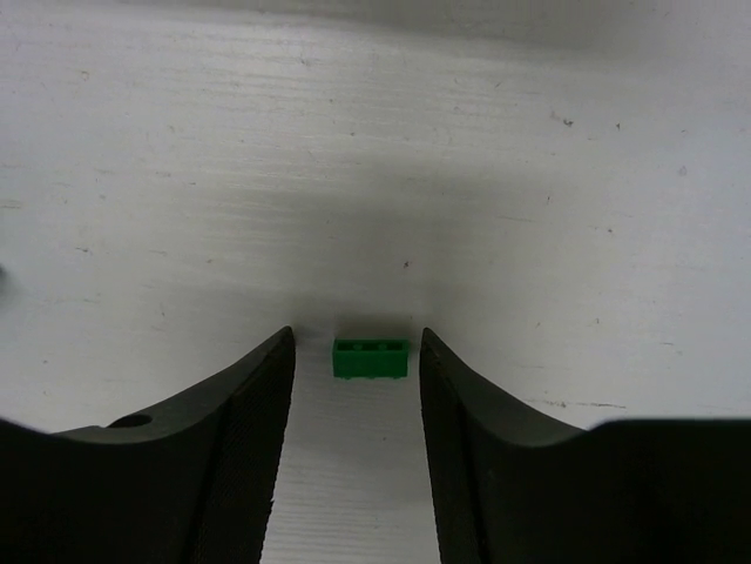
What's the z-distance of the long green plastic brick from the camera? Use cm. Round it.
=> Looks like 15 cm.
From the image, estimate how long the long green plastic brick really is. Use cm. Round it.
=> Roughly 2 cm at its longest.
